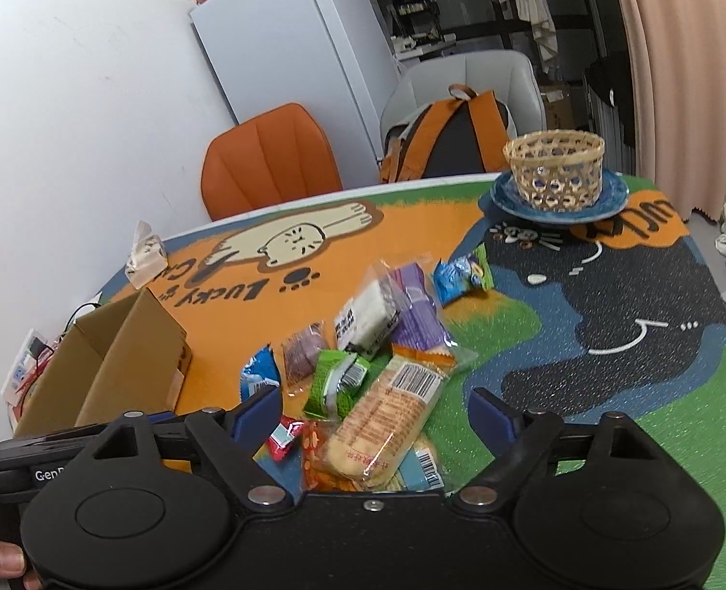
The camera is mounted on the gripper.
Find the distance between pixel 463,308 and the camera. approximately 30.1 cm
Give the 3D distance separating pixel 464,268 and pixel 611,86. approximately 154.2 cm
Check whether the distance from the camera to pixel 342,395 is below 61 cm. yes
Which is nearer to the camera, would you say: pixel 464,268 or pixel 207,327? pixel 464,268
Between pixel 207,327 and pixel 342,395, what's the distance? approximately 25.3 cm
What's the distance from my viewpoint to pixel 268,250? approximately 53.0 cm
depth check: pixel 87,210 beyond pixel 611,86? no
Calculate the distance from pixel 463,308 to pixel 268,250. approximately 33.3 cm
